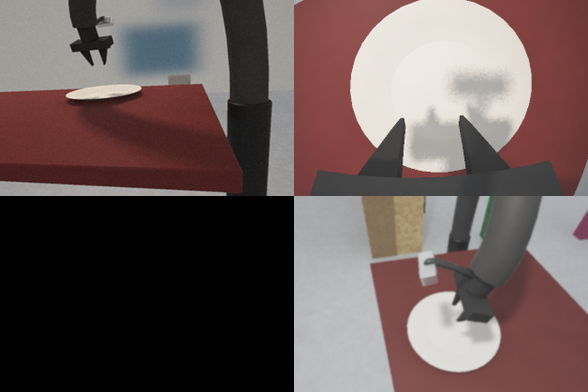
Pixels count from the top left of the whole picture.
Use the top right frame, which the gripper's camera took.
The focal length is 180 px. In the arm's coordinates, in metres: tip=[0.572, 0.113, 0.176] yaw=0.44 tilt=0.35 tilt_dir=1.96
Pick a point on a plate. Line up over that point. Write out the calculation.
Plate: pixel (441, 80)
Going straight down, the gripper lands at: (428, 85)
Gap right in the picture ≈ 0.016 m
Gap up in the picture ≈ 0.007 m
Picture right, in the arm's axes = (cos(yaw), sin(yaw)) = (cos(0.44), sin(0.44)) = (0.905, 0.426)
Picture up, in the arm's axes = (-sin(yaw), cos(yaw)) = (-0.426, 0.905)
Move = gap right × picture right + gap up × picture up = 0.016 × (0.905, 0.426) + 0.007 × (-0.426, 0.905) = (0.011, 0.013) m
New position = tip + move = (0.572, 0.113) + (0.011, 0.013) = (0.583, 0.126) m
Distance to move = √(0.011² + 0.013²) = 0.017 m
Lined up already (within 0.02 m)? 0.017 < 0.02, so yes
